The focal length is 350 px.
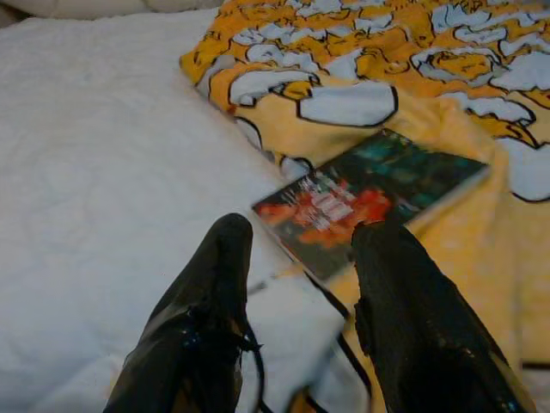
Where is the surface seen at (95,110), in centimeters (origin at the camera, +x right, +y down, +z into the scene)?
(-31.6, -16.7, 62.6)

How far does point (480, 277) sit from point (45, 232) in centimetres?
44.0

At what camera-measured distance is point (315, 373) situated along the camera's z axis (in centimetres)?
26.3

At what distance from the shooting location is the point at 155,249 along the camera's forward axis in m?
0.368

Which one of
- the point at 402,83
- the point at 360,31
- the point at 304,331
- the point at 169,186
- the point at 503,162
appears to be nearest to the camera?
the point at 304,331

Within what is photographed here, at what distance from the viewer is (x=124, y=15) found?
113.4cm

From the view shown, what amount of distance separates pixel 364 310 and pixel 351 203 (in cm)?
26.7

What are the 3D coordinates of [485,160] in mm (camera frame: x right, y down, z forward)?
(210, -42, 341)

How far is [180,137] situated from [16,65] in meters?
0.598

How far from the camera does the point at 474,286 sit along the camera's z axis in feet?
0.853

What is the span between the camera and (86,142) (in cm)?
54.0

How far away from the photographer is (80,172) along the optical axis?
0.482 metres

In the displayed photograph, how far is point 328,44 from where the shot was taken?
0.778 metres

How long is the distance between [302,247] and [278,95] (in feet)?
0.765

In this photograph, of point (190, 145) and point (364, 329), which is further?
point (190, 145)

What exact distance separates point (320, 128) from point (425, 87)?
276 mm

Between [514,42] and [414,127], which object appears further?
[514,42]

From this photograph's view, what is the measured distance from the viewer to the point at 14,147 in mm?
543

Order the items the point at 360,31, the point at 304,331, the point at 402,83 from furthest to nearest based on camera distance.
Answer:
the point at 360,31
the point at 402,83
the point at 304,331

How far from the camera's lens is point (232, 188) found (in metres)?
0.431

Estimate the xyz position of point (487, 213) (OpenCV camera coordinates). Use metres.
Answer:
(0.187, 0.009, 0.300)

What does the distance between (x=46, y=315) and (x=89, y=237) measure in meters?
0.091

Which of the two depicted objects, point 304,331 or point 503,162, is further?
point 503,162
